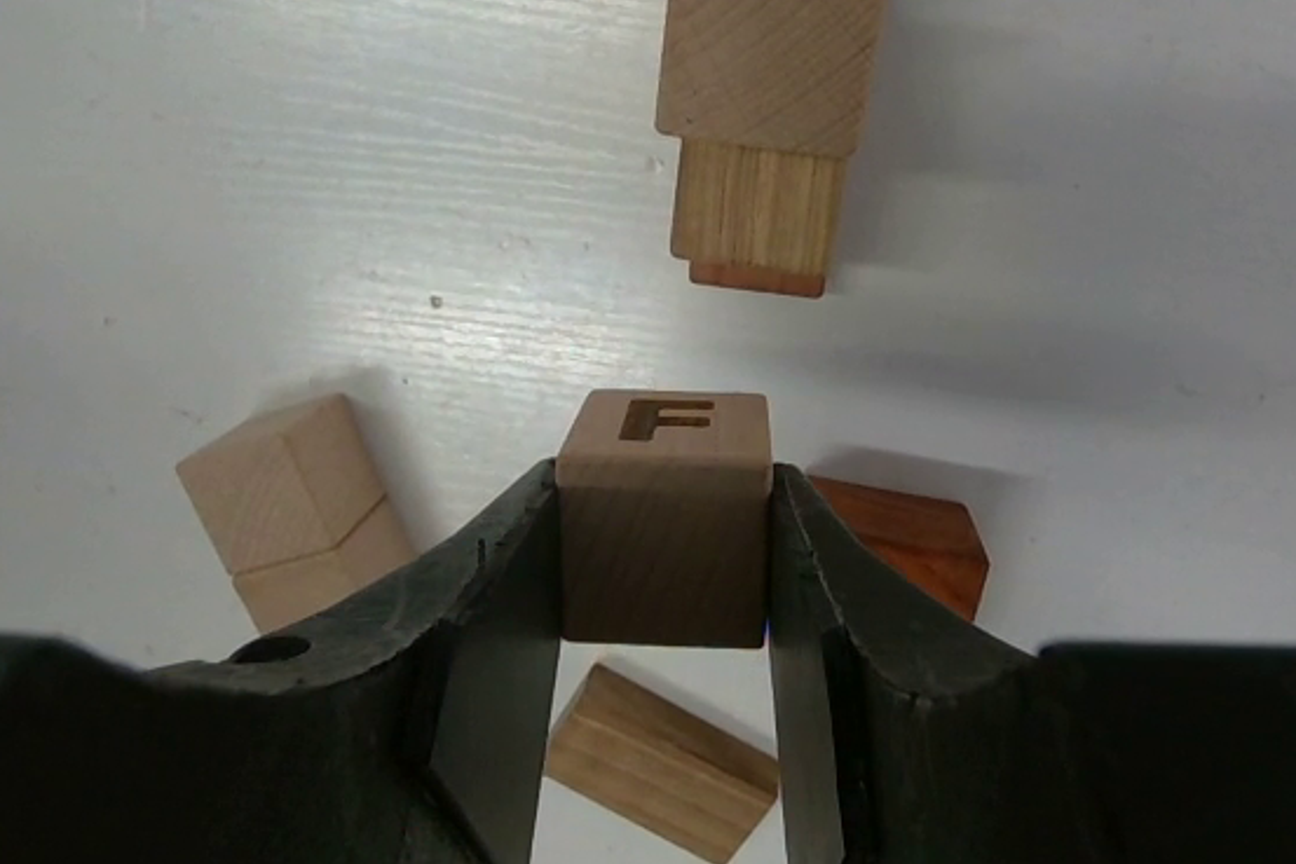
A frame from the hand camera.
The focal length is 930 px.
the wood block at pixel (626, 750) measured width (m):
0.032
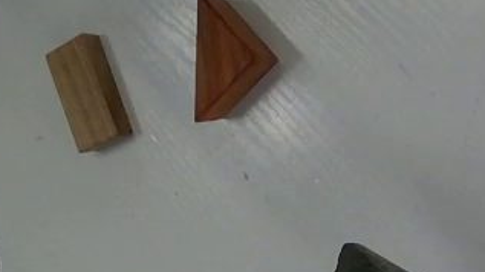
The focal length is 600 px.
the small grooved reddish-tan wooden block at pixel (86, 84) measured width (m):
0.032
